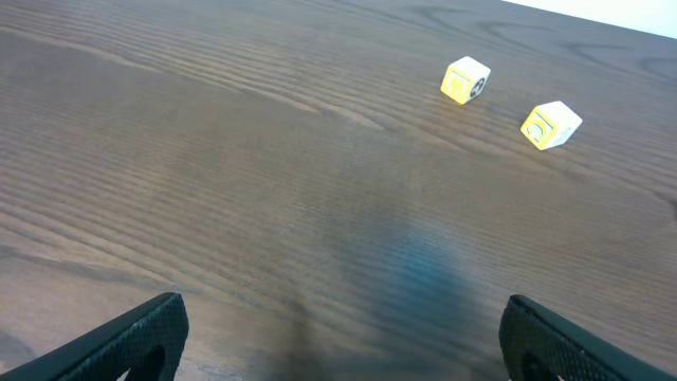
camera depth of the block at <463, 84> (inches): 13
